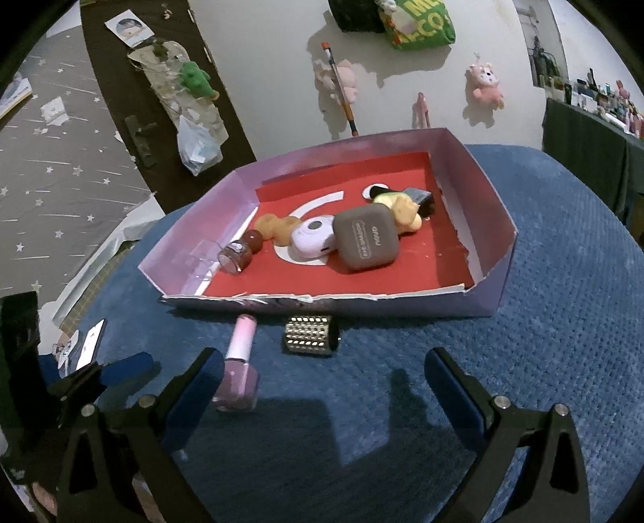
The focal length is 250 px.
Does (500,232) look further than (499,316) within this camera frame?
No

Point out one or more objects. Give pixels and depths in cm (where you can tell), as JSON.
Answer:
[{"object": "small jar", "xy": [236, 255], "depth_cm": 24.5}, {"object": "white round case", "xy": [312, 239], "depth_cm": 22.1}, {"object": "tray", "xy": [475, 185], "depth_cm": 15.8}, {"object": "taupe case", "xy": [364, 240], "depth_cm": 18.5}, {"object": "phone", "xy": [86, 345]}, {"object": "cylinder", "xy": [310, 334], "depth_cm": 15.0}]

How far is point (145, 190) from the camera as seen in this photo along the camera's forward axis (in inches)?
27.85

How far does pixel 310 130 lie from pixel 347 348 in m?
1.42

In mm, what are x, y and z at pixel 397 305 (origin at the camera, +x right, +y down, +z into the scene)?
(43, 15, 139)

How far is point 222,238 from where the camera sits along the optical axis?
1.066 ft

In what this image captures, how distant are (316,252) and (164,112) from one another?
1151 mm

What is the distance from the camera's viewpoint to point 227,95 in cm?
111.3

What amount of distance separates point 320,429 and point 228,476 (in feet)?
0.23

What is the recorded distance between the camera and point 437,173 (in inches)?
10.39

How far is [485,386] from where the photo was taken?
108 millimetres

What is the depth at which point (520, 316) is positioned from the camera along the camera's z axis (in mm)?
126

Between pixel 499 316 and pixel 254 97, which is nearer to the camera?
pixel 499 316

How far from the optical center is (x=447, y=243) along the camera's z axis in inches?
7.44

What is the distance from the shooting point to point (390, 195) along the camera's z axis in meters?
0.19

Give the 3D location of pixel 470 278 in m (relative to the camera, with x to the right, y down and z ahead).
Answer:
(0.106, -0.001, 0.155)

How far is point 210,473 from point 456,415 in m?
0.15

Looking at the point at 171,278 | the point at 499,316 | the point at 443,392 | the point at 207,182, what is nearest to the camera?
the point at 443,392
